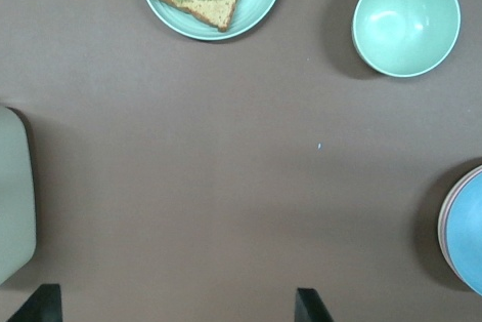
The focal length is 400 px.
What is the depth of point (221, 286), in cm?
61.3
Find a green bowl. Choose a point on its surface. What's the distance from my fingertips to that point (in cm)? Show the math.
Where the fingertips would meet: at (178, 309), depth ≈ 16.4 cm
Green bowl: at (406, 18), depth ≈ 54.2 cm
Forward = object depth - fingertip depth = 54.2 - 16.4 = 37.8 cm
Right of the fingertips ≈ 29.0 cm
Down from the fingertips ≈ -25.5 cm
Total distance = √(forward² + right² + down²) = √(37.8² + 29.0² + (-25.5)²) = 54.0 cm
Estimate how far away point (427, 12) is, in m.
0.53
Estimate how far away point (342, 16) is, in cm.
55.6
